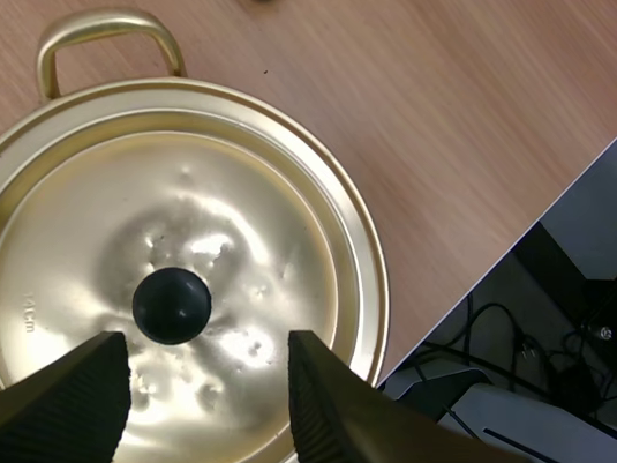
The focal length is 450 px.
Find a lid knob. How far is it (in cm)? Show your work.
Location: (172, 305)
Edge pixels: (132, 305), (211, 305)
Size in pixels = 211 - 132 = 79 px
Physical size ~ 2.8 cm
Depth = focal length * physical size / size in pixels = 450 * 2.8 / 79 = 15.9 cm
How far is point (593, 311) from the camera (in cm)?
29.7
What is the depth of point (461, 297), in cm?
27.1
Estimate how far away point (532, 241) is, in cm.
97.9
